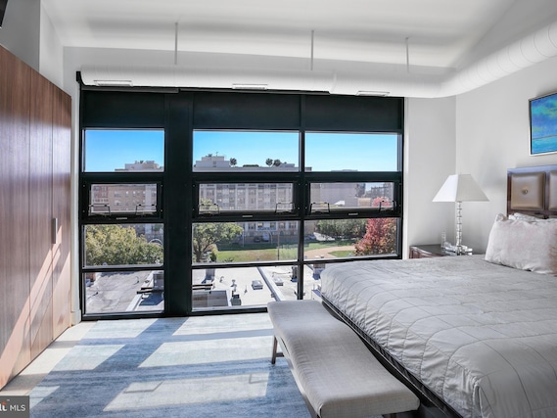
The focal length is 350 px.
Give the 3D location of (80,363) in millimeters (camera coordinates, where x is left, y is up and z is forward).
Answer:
(1645, -1286, 2884)

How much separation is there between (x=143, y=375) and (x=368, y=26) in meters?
3.84

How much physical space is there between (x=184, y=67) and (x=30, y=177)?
1.66m

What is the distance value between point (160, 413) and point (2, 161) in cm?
203

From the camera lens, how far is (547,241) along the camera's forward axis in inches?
108

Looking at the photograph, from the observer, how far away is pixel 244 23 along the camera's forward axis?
11.4 feet

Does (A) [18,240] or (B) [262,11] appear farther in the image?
(B) [262,11]

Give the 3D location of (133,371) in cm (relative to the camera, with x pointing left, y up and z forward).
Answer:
(115, -129, 276)

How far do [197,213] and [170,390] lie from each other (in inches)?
80.3

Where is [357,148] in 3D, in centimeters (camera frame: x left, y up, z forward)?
(-101, 77, 446)

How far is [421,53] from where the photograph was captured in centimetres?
413

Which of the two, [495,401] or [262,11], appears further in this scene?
[262,11]

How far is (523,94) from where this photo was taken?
138 inches

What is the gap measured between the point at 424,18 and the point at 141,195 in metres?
3.56

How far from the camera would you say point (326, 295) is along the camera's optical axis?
3.11m

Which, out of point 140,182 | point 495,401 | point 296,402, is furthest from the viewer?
point 140,182

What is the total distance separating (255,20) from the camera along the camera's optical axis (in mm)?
3430

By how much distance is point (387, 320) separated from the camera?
2.00 m

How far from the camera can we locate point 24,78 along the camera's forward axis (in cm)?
272

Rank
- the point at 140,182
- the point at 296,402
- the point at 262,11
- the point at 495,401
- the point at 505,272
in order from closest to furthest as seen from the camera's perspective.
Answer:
the point at 495,401 → the point at 296,402 → the point at 505,272 → the point at 262,11 → the point at 140,182

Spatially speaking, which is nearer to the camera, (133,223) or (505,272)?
(505,272)

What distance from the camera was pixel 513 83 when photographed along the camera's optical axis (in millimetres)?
3626

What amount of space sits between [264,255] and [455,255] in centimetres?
218
